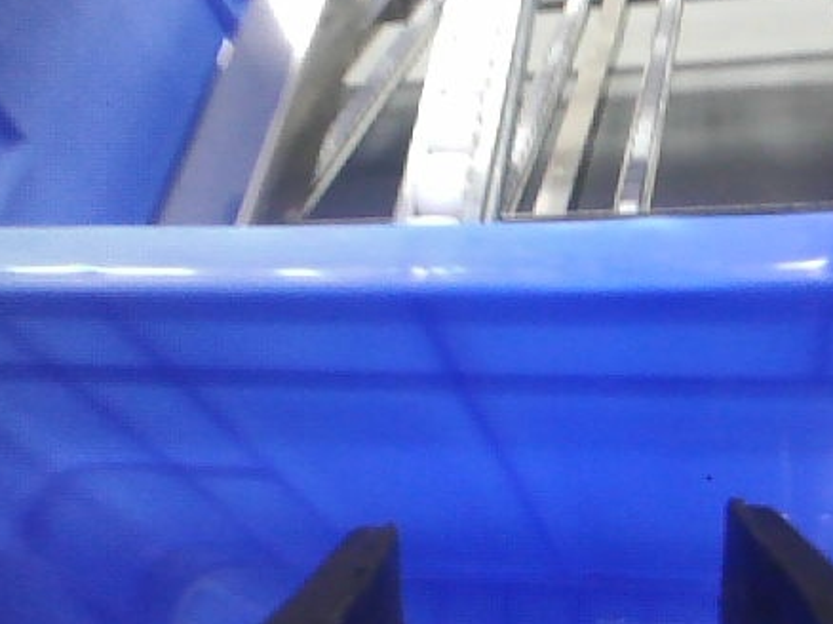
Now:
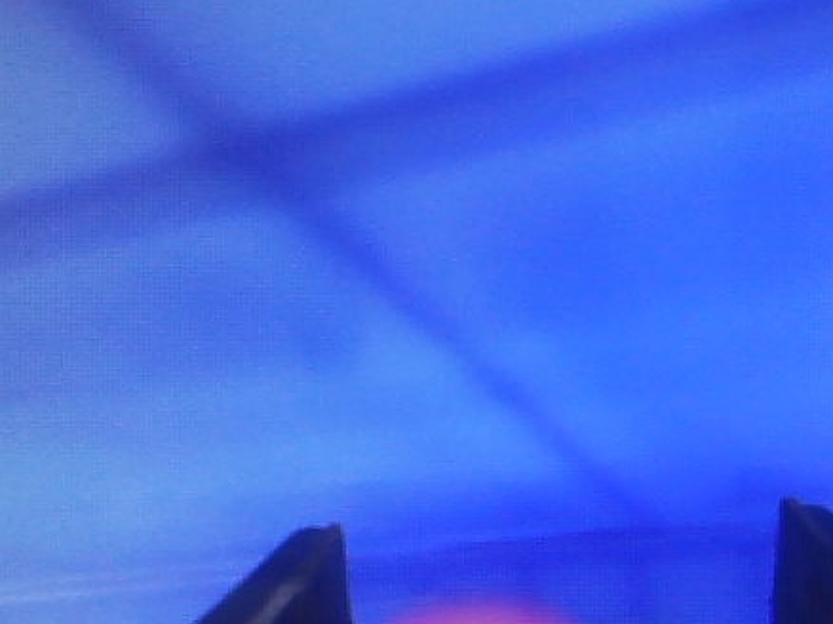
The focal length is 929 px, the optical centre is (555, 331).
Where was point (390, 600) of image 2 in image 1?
out of view
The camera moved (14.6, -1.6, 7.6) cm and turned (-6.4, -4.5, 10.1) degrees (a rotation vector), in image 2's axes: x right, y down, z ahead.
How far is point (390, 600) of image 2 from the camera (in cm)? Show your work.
Match in image 1: out of view, so can't triangulate
Depth: about 16.8 cm
